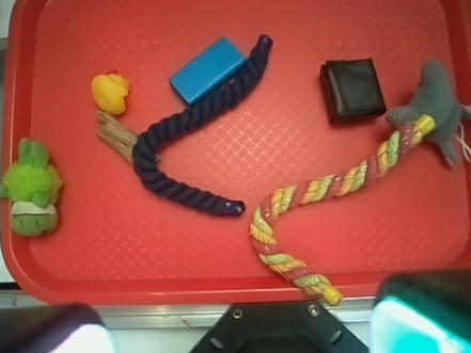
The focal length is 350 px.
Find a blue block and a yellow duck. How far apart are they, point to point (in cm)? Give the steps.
Blue block: at (218, 63), depth ≈ 31.1 cm
Yellow duck: at (111, 85), depth ≈ 30.1 cm
Difference in the image plane ≈ 9.5 cm
Depth difference = 31.1 - 30.1 = 1.0 cm
Distance = sqrt(difference in the image plane^2 + depth difference^2) = sqrt(9.5^2 + 1.0^2) = 9.6 cm
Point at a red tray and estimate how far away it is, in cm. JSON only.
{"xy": [135, 15], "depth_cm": 32.7}
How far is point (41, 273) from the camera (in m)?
0.301
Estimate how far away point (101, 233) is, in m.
0.309
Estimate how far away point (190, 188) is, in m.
0.306
